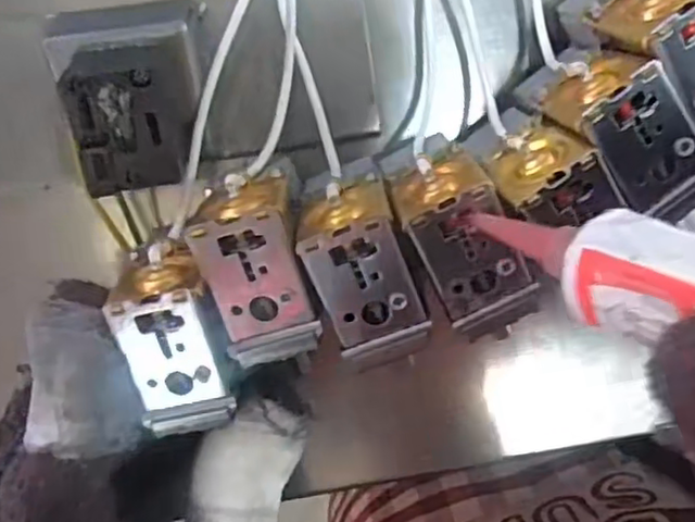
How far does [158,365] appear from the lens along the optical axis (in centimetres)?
17.7

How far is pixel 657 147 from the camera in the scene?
6.88 inches

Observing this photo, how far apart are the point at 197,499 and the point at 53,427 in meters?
0.042

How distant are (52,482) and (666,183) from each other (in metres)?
0.164

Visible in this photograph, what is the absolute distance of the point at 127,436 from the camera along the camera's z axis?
0.577ft

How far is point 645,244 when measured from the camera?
12.1 centimetres

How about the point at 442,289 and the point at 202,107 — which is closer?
the point at 442,289

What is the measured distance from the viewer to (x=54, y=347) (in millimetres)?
174

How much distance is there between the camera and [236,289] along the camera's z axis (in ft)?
0.577

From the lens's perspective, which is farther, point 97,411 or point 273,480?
point 273,480

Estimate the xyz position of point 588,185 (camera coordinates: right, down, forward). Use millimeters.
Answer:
(58, -18, 173)

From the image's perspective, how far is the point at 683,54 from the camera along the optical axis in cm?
17.0

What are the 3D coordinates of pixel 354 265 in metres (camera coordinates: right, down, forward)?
(0.002, 0.001, 0.174)

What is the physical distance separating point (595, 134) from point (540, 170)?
0.63 inches

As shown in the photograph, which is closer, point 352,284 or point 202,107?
point 352,284

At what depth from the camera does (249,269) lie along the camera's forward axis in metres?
0.173

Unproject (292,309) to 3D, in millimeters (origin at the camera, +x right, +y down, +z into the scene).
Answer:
(-13, 12, 178)

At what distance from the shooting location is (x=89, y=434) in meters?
0.171

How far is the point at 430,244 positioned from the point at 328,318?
31mm

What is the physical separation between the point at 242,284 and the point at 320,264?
0.020 m
